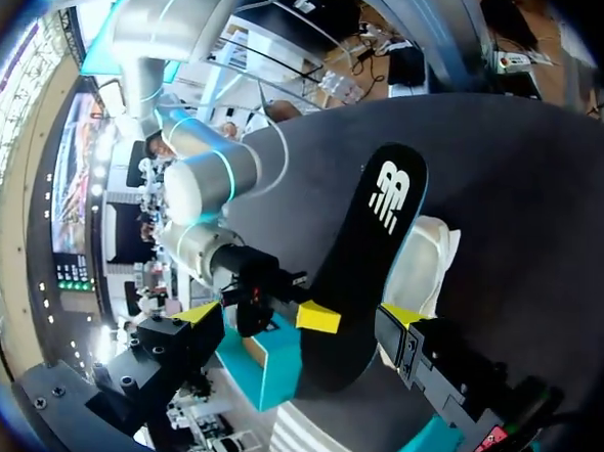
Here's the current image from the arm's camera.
| the spot at pixel <248, 63> distance from lens | 159 centimetres |
| distance to the spot at pixel <368, 99> minus distance to the spot at pixel <423, 119> | 97 centimetres |
| camera depth of the spot at pixel <324, 154> | 56 centimetres |
| line length the spot at pixel <115, 204> to the spot at pixel <368, 99> | 671 centimetres |
| direct distance the spot at pixel <248, 63>–the spot at pixel <423, 119> | 197 centimetres |
